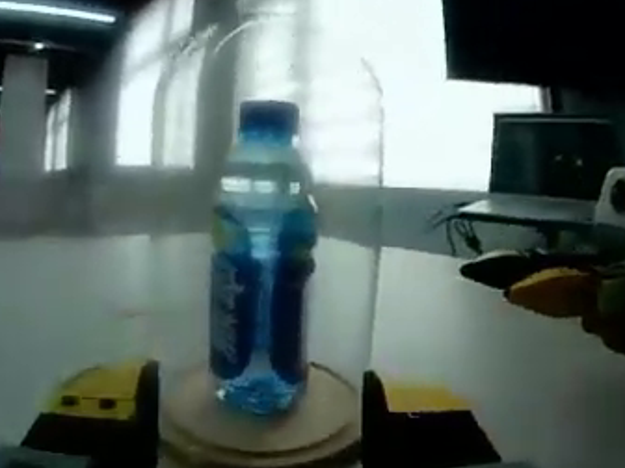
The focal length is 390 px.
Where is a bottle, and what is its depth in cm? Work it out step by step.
Pixel: (263, 216)
Edge pixels: (212, 255), (311, 259)
Apparent size = √((311 - 212)² + (259 - 255)²) = 99 px
Actual size ≈ 6.2 cm
Depth = focal length × actual size / apparent size = 390 × 6.2 / 99 = 24.4 cm
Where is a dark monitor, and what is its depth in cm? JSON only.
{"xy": [553, 23], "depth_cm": 74.2}
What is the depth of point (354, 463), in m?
0.207
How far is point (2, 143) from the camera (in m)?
4.215
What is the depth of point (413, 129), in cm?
150.6
